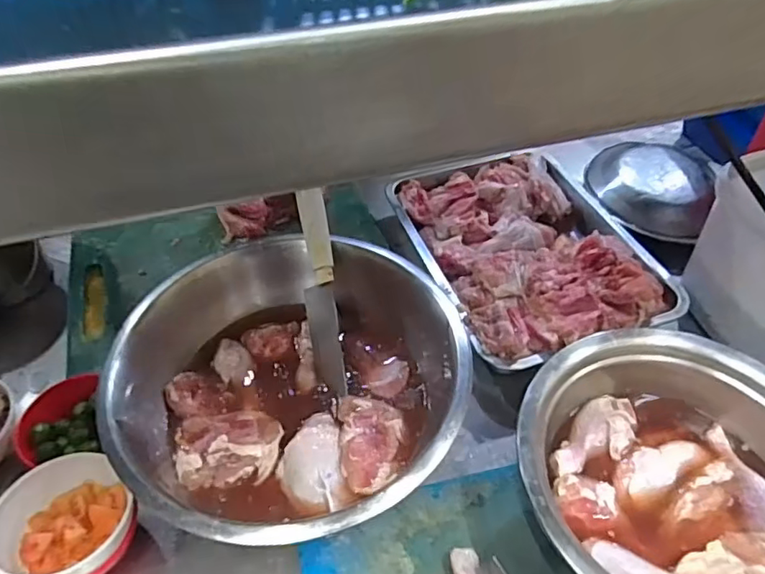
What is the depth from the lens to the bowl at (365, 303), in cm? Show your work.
Edges: (97, 387), (472, 384)
Real size across the line of sight ≈ 34.7 cm
Size in pixels = √((472 - 97)² + (387 - 384)²) = 375 px
Focal length ≈ 560 px
Distance from the camera = focal length × real size / size in pixels = 560 × 34.7 / 375 = 51.8 cm
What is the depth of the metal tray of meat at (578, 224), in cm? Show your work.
Edges: (386, 186), (688, 309)
Real size across the line of sight ≈ 41.3 cm
Size in pixels = √((688 - 386)² + (309 - 186)²) = 326 px
Distance from the camera = focal length × real size / size in pixels = 560 × 41.3 / 326 = 70.9 cm
